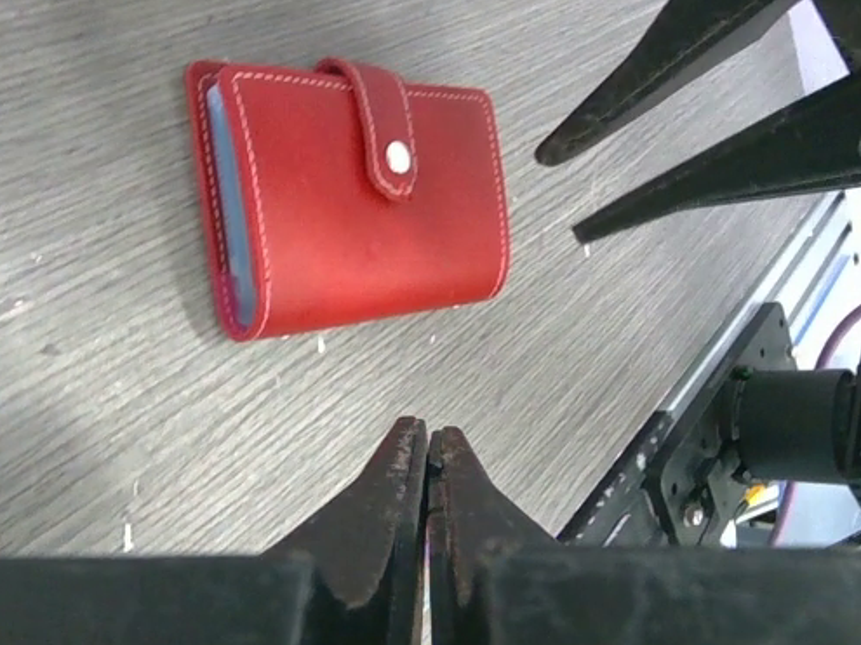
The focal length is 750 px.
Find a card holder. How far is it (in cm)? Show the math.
Location: (347, 153)
Edges: (335, 59), (368, 318)
Apparent size = √((368 − 335)² + (318 − 59)²) = 261 px
Actual size ≈ 7.7 cm
Depth = focal length × actual size ÷ apparent size = 750 × 7.7 ÷ 261 = 22.1 cm
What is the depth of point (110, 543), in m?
0.184
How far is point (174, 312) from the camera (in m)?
0.199
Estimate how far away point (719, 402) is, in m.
0.415
